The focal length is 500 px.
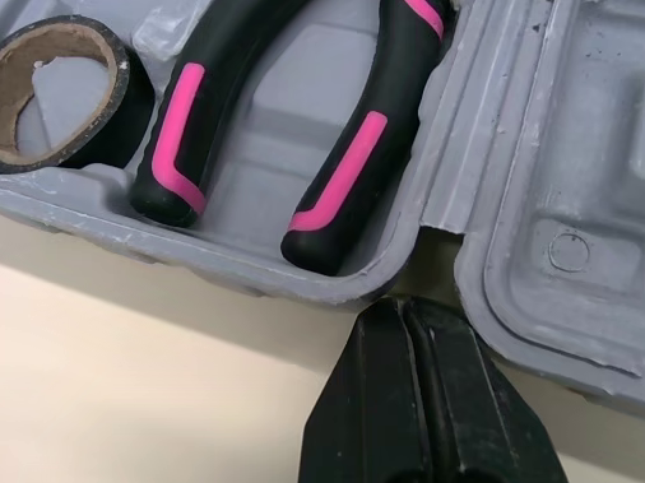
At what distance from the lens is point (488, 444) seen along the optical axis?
0.056 m

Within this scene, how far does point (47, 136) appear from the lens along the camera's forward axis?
12.1cm

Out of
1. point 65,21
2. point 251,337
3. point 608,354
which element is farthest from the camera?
point 65,21

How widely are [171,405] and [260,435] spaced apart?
19 mm

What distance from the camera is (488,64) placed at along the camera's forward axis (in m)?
0.097

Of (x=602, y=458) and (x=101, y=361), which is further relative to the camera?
(x=101, y=361)

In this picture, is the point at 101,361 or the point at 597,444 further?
the point at 101,361

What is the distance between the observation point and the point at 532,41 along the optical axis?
0.314 ft

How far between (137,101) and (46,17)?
0.042 meters

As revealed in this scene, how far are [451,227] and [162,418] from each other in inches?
2.64

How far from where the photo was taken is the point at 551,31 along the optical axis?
9.6 centimetres

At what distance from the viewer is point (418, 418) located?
0.199 feet

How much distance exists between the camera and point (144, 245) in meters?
0.095

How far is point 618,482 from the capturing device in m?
0.079

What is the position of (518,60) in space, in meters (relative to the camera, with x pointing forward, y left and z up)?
(0.095, -0.037, 0.035)

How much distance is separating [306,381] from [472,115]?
2.34 inches

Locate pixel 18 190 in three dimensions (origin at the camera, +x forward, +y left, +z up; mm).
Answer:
(105, 61, 10)

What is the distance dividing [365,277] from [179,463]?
52 millimetres

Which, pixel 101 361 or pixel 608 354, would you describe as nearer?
pixel 608 354

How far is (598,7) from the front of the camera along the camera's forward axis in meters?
0.104

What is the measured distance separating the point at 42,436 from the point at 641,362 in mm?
111

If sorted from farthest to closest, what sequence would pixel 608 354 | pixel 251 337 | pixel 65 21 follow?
pixel 65 21 > pixel 251 337 > pixel 608 354

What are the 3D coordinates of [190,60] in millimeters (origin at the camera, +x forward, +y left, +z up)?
(108, 27, 38)
